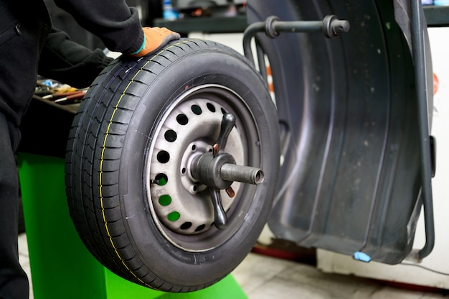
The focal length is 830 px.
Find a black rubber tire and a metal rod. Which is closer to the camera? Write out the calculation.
Black rubber tire: pixel (130, 145), depth ≈ 194.8 cm
Metal rod: pixel (292, 27), depth ≈ 246.1 cm
Depths: 194.8 < 246.1
Closer: black rubber tire
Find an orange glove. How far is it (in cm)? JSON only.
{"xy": [155, 40], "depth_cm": 205.3}
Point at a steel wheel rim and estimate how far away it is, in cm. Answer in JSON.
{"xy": [177, 155], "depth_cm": 208.0}
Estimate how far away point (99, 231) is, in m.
2.00
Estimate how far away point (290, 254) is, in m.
3.27
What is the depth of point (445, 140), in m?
2.67
